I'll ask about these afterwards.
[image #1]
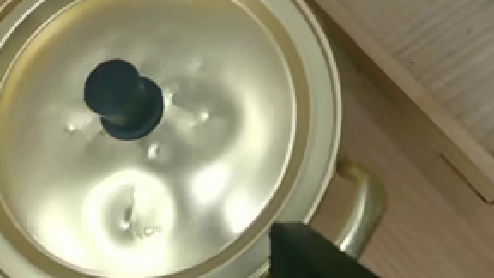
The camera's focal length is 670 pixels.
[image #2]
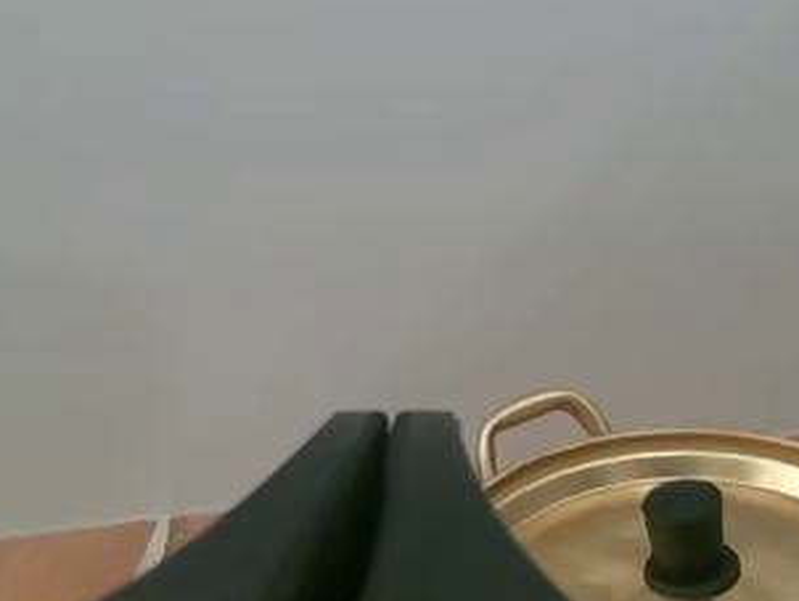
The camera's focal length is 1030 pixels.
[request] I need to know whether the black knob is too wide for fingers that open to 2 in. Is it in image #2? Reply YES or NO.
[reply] NO
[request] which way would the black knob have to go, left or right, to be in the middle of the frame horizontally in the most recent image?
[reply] left
